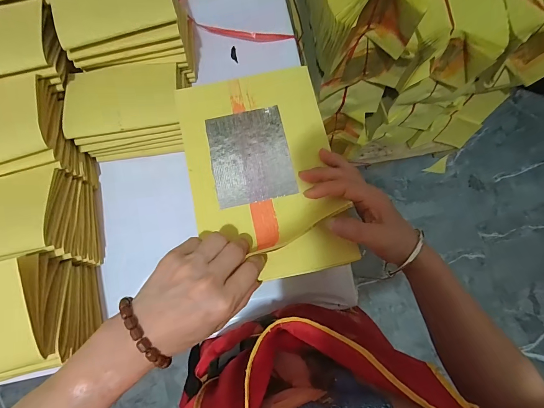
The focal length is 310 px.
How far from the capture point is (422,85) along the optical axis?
0.924m

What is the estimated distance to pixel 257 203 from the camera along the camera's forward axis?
321mm

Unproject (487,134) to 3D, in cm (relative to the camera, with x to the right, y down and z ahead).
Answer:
(104.0, -33.4, 148.2)

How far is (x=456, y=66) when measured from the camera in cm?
82.7

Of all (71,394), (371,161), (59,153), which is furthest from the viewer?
(371,161)

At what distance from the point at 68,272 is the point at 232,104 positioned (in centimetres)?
30.1

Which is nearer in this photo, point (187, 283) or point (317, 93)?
point (187, 283)

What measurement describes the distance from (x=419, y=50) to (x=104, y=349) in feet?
2.764

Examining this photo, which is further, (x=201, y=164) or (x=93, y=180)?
(x=93, y=180)

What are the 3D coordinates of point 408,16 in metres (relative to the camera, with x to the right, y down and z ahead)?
(0.264, -0.363, 0.593)

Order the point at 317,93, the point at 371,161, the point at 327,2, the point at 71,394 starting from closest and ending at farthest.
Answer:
the point at 71,394 < the point at 327,2 < the point at 317,93 < the point at 371,161

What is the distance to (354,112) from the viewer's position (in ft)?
3.350

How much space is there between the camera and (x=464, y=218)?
4.577ft

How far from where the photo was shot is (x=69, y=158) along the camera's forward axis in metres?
0.431

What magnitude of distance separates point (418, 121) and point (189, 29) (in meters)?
1.038

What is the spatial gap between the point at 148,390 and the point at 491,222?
1.620 metres

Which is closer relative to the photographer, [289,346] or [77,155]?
[289,346]

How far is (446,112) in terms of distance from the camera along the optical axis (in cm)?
115.3

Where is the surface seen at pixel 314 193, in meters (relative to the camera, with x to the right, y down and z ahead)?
(0.041, -0.010, 0.300)

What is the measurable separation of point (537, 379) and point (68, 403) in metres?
0.385

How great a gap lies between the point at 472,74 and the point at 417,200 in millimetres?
725

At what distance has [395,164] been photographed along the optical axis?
1464 mm

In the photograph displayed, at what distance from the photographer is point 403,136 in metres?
1.346
